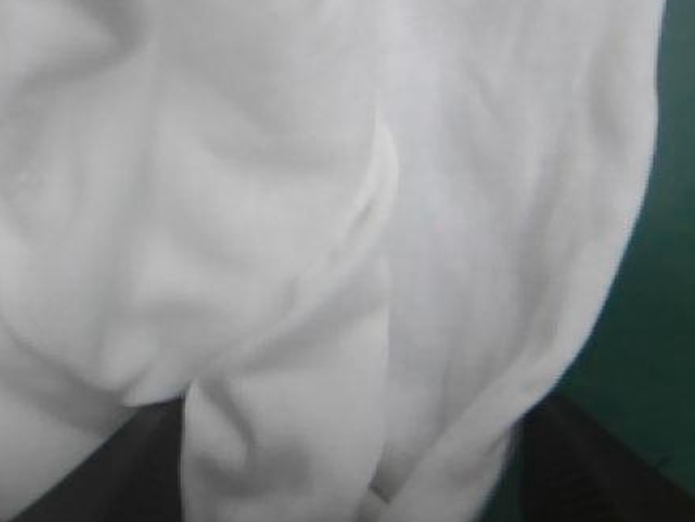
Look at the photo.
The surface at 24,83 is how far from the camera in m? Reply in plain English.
Depth: 0.114 m.
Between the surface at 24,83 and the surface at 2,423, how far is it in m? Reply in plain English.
roughly 0.051 m
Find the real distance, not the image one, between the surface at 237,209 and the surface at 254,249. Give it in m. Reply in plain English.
Somewhere around 0.006 m.
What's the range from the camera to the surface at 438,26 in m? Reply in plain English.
0.112 m, roughly.
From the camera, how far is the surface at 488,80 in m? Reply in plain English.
The camera is 0.113 m from the surface at 488,80.
